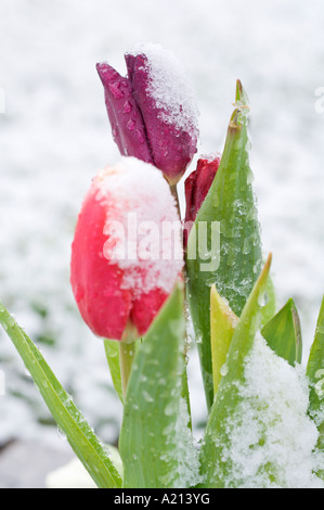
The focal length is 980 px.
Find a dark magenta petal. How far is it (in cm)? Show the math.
Pixel: (160, 124)
Endpoints: (130, 54), (183, 173)
Apparent size = sqrt((183 - 130)^2 + (173 - 54)^2) = 130 px
Physical size ≈ 4.4 cm
Distance = focal length * physical size / apparent size = 980 * 4.4 / 130 = 33.2 cm
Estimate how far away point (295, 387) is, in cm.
32.7
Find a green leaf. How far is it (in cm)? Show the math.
Pixel: (225, 238)
Endpoints: (209, 407), (238, 81)
Apparent size = sqrt((238 - 209)^2 + (407 - 81)^2) = 327 px
Physical size ≈ 11.6 cm
Distance = focal length * physical size / apparent size = 980 * 11.6 / 327 = 34.8 cm
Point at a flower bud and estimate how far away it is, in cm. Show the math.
Pixel: (125, 249)
Endpoints: (114, 338), (135, 160)
Apparent size = sqrt((135 - 114)^2 + (338 - 160)^2) = 179 px
Physical size ≈ 5.3 cm
Distance = focal length * physical size / apparent size = 980 * 5.3 / 179 = 29.0 cm
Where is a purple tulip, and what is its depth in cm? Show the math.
Pixel: (152, 110)
Endpoints: (132, 53), (177, 181)
Apparent size = sqrt((177 - 132)^2 + (181 - 53)^2) = 136 px
Physical size ≈ 4.7 cm
Distance = focal length * physical size / apparent size = 980 * 4.7 / 136 = 33.9 cm
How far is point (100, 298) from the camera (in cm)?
29.4
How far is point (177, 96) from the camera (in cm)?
33.9
